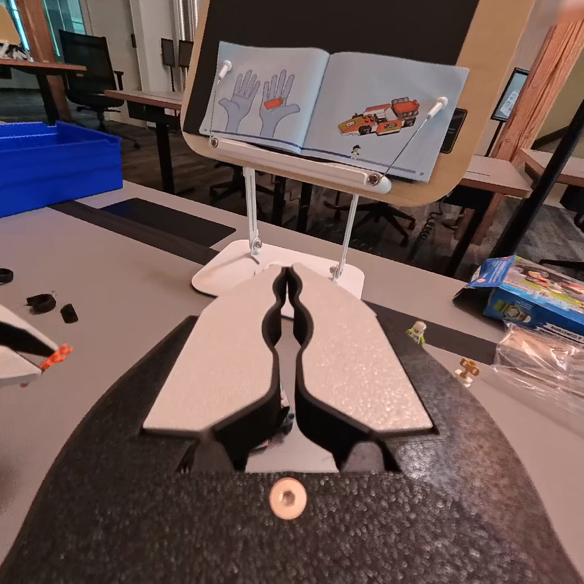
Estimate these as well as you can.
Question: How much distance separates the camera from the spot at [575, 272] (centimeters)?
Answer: 224.4 cm

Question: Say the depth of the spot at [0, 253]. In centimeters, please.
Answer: 41.3 cm

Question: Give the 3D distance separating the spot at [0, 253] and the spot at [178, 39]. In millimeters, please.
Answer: 5473 mm

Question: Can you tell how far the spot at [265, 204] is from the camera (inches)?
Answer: 103.8 in

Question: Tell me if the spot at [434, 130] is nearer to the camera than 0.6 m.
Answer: yes

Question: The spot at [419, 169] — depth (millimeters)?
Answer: 291 mm

